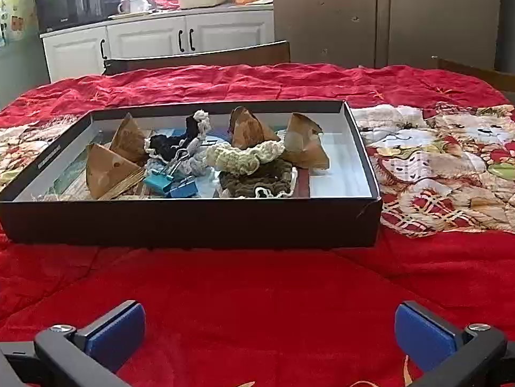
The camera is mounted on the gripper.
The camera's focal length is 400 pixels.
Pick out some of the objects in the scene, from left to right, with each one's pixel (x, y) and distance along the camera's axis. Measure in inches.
- brown paper piece: [106, 168]; 13.3 in
- brown paper piece: [128, 142]; 15.1 in
- brown paper piece: [246, 131]; 15.1 in
- wooden chair: [278, 52]; 34.0 in
- brown paper piece: [304, 149]; 14.3 in

